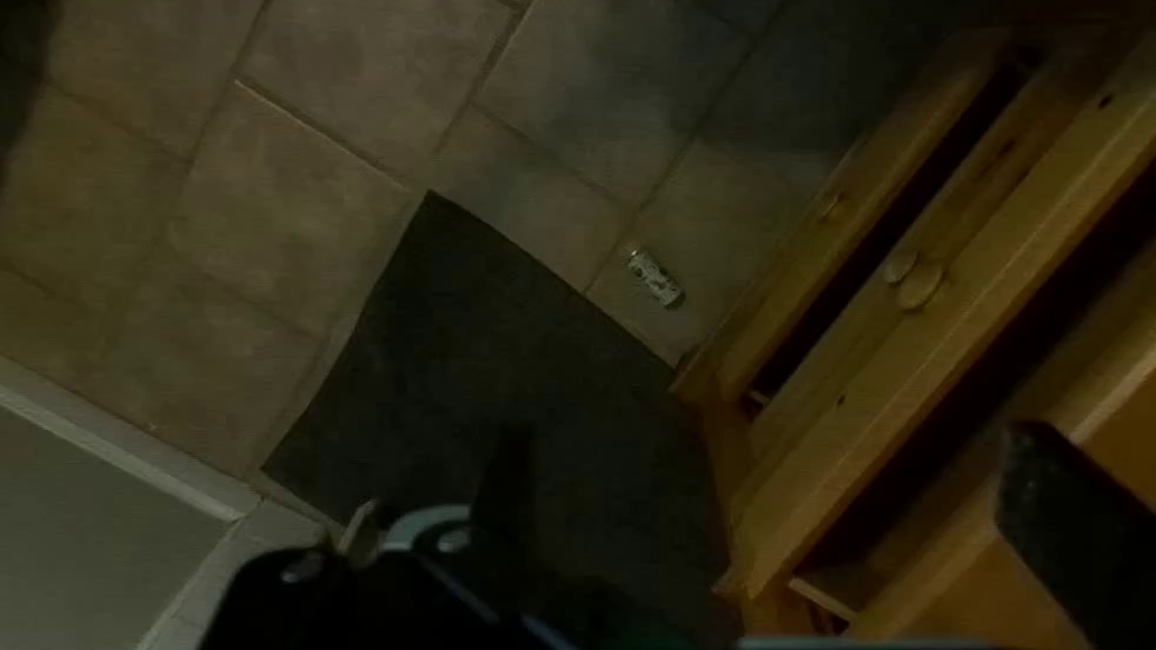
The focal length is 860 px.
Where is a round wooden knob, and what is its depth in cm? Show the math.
Position in the image: (918, 286)
Edge pixels: (900, 309), (936, 264)
Span in the image = sqrt((936 - 900)**2 + (309 - 264)**2) = 58 px
Physical span ~ 4.4 cm
Distance = focal length * physical span / span in the image = 860 * 4.4 / 58 = 65.2 cm
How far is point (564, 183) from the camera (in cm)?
134.5
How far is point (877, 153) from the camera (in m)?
1.082
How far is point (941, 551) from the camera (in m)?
0.554
